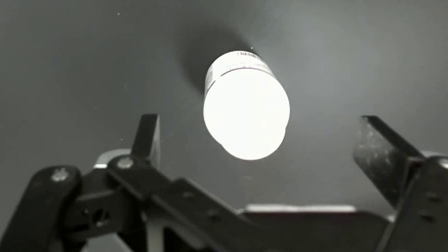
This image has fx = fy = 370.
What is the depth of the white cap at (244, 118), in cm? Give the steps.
True size ~ 5.3 cm
Endpoints: (237, 157), (254, 68)
Apparent size = sqrt((254 - 237)**2 + (157 - 68)**2) = 91 px
Depth = focal length * true size / apparent size = 370 * 5.3 / 91 = 21.5 cm
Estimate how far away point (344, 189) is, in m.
0.336
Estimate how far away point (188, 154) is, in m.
0.334
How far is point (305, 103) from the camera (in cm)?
31.4
